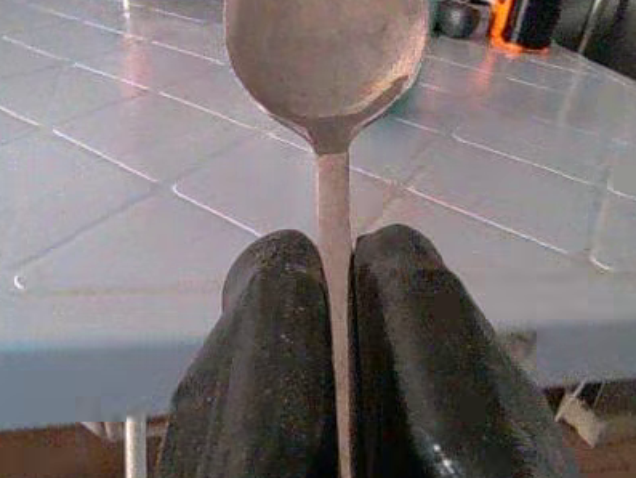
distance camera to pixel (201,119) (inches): 17.6
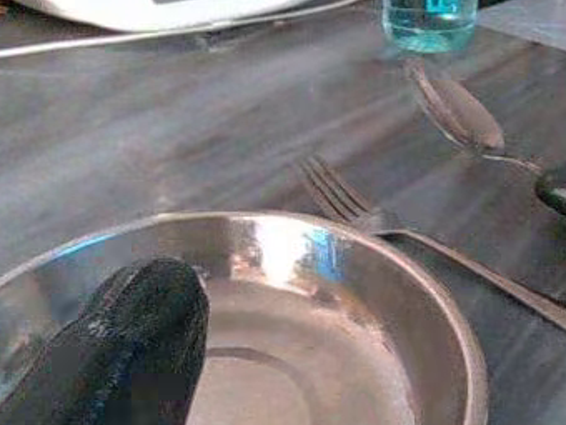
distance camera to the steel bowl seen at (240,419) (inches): 8.5
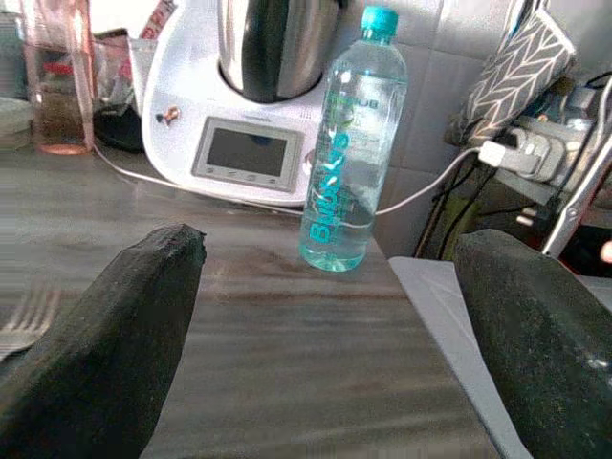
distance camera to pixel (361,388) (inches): 9.5
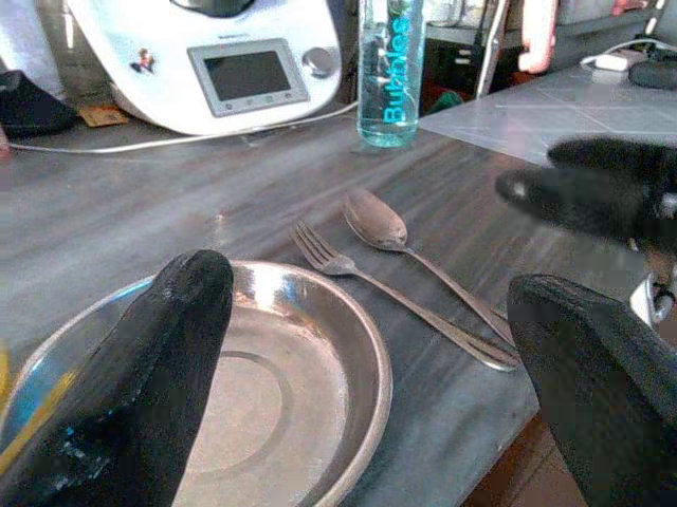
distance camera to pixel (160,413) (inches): 2.5
